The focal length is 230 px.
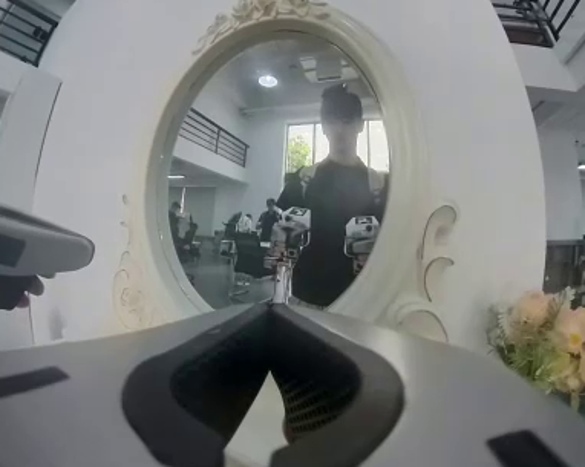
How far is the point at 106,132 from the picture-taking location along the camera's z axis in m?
0.46

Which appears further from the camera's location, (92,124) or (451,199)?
(92,124)

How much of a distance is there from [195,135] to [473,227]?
512 millimetres

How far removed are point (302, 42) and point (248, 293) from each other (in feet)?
1.50

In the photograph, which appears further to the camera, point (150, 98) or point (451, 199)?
point (150, 98)

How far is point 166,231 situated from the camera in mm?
443

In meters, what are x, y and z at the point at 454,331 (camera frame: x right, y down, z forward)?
(0.213, 0.136, 0.274)

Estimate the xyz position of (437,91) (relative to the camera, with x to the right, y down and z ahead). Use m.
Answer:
(0.213, -0.194, 0.265)

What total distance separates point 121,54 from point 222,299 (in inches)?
29.39

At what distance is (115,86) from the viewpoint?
17.97 inches

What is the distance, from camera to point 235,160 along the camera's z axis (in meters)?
0.40

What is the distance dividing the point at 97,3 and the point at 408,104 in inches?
55.75

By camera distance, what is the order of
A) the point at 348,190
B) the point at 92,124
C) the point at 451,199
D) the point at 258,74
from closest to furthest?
1. the point at 451,199
2. the point at 348,190
3. the point at 258,74
4. the point at 92,124

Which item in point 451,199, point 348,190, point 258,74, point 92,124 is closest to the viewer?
point 451,199

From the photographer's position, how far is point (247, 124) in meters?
0.39

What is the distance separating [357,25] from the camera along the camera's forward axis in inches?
10.71

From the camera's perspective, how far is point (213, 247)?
1.363 ft

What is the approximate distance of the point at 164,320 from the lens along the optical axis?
416mm

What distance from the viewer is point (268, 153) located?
37.5 centimetres

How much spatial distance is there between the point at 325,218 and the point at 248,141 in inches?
7.79

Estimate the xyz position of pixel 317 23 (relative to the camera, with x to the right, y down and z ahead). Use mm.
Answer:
(49, -344, 290)

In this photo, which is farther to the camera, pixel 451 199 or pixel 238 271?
pixel 238 271

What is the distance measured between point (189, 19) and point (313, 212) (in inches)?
21.85
